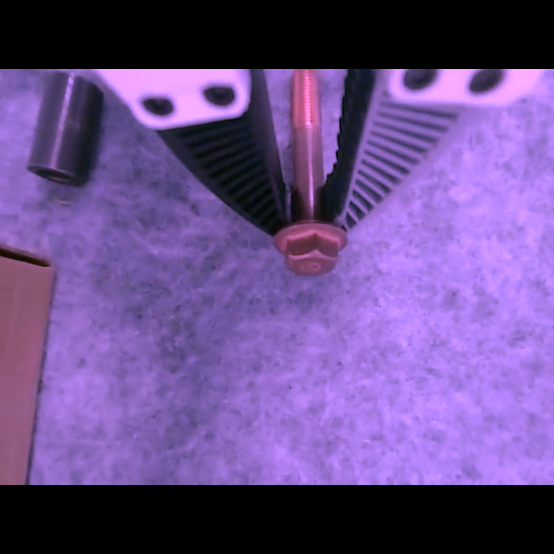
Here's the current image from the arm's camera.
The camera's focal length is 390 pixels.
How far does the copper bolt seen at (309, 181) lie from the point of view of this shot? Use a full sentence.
The copper bolt seen at (309, 181) lies at roughly 11.9 cm from the camera.
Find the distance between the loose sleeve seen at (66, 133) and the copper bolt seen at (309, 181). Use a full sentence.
The estimated distance from the copper bolt seen at (309, 181) to the loose sleeve seen at (66, 133) is 8.2 cm.
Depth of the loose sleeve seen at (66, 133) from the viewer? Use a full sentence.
Looking through the camera, the loose sleeve seen at (66, 133) is about 13.0 cm away.
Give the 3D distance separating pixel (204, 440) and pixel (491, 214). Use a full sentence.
The actual distance between pixel (204, 440) and pixel (491, 214) is close to 12.1 cm.
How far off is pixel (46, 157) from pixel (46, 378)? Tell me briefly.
The distance separating pixel (46, 378) and pixel (46, 157) is roughly 7.2 cm.
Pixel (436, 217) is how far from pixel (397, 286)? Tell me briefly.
distance from pixel (397, 286) to pixel (436, 217) is roughly 2.7 cm
